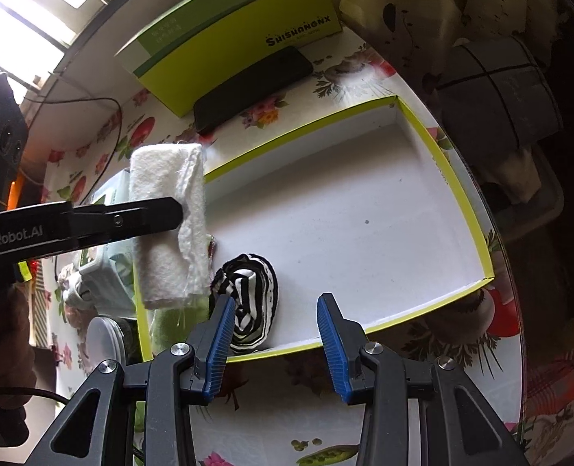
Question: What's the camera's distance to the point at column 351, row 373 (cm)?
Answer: 7.0 cm

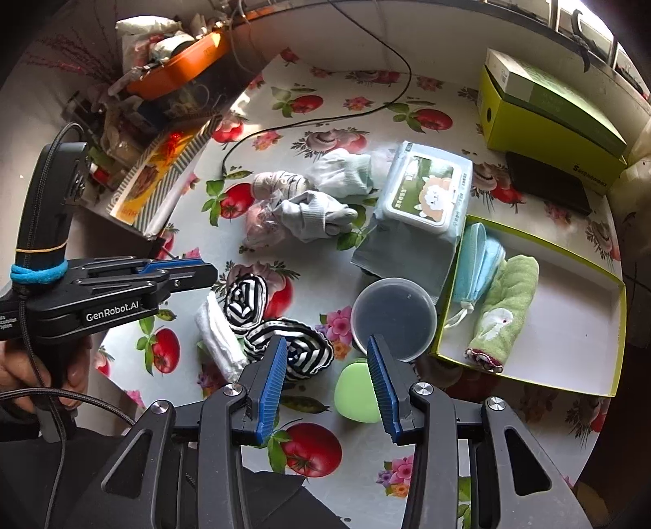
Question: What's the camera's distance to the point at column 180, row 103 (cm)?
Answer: 44.8 cm

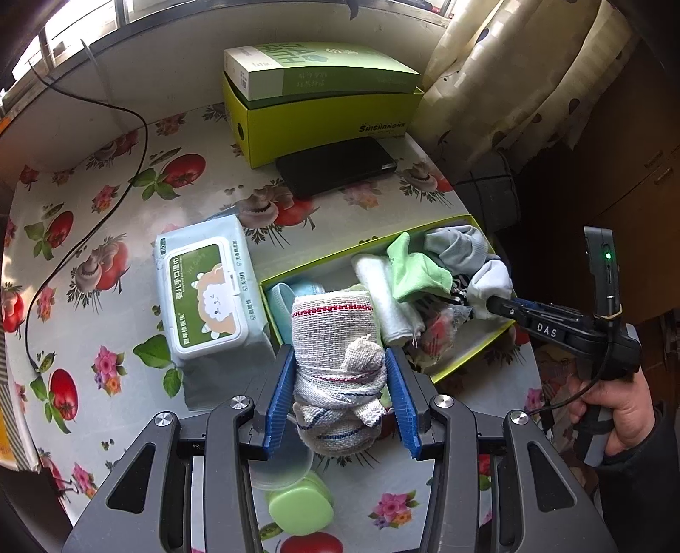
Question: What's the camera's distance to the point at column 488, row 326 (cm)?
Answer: 28.7 cm

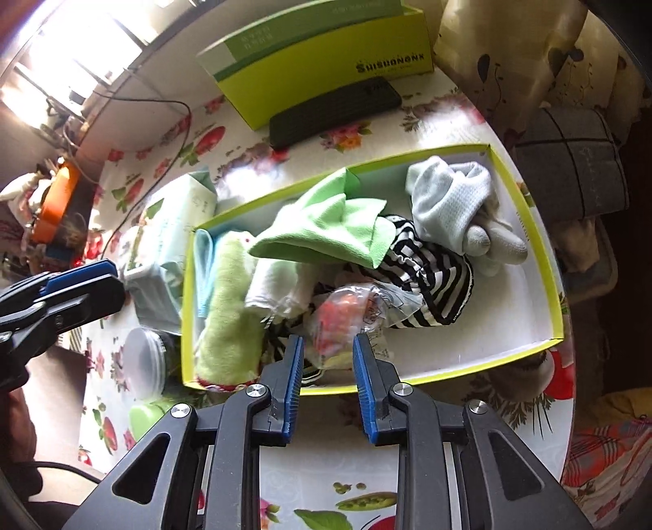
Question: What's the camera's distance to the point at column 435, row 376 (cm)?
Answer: 12.4 cm

